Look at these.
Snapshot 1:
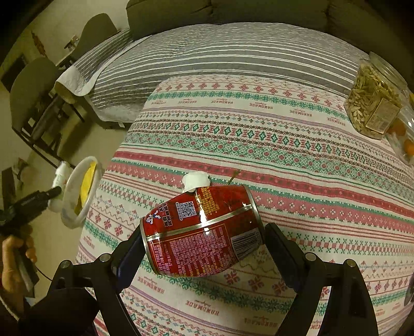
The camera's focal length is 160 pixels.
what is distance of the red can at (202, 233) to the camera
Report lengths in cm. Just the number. 9.3
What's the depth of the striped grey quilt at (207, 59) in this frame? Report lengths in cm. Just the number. 30.5
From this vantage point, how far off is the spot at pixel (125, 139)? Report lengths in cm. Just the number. 27.9
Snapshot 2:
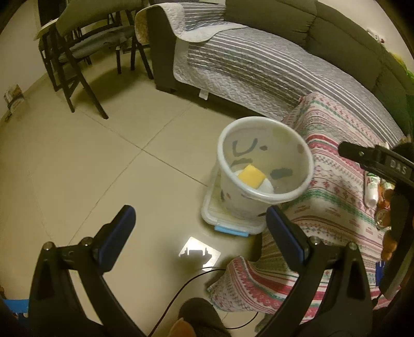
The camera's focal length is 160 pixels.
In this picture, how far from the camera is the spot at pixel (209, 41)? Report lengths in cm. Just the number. 48.6
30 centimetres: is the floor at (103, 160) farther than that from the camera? yes
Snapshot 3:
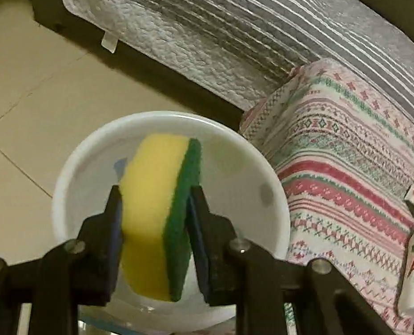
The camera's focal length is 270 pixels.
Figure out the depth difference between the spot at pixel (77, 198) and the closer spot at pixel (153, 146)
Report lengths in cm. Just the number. 7.7
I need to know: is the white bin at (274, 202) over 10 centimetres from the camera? yes
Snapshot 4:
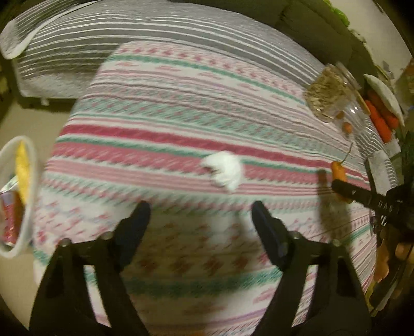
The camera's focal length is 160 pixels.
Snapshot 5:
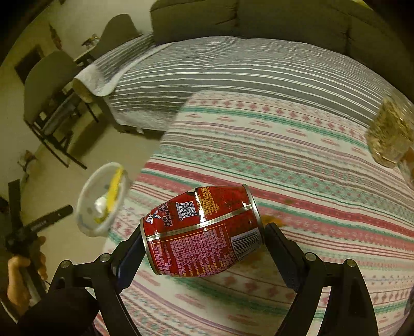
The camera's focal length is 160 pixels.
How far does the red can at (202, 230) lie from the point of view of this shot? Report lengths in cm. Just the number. 9.3
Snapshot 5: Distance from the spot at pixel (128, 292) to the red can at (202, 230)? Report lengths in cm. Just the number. 19.8
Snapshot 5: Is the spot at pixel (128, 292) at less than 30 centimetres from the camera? yes
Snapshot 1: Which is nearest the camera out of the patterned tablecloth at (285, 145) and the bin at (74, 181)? patterned tablecloth
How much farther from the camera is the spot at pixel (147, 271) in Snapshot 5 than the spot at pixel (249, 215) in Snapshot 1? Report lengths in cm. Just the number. 9.1
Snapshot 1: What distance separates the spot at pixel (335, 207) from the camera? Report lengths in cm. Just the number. 15.2
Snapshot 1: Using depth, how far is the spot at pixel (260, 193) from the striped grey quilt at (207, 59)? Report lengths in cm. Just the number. 33.8
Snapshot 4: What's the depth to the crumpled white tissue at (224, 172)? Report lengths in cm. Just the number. 14.6
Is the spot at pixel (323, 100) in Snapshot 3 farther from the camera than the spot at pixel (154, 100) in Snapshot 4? yes
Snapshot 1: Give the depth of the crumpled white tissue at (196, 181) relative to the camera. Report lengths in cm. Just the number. 18.3
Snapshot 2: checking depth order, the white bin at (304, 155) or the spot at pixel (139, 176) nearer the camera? white bin at (304, 155)
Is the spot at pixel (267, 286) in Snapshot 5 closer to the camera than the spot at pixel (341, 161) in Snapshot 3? yes
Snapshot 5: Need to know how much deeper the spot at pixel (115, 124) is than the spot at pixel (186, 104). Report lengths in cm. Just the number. 50.6
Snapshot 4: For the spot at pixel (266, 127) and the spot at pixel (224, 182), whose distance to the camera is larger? spot at pixel (266, 127)
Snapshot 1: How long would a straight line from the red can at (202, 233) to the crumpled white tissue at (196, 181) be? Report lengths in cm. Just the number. 9.6
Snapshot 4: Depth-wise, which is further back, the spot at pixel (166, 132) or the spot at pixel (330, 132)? spot at pixel (330, 132)
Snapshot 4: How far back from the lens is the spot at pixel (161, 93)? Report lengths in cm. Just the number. 19.1
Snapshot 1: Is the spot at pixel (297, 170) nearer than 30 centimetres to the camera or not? yes
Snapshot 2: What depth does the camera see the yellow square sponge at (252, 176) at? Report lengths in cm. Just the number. 40.0
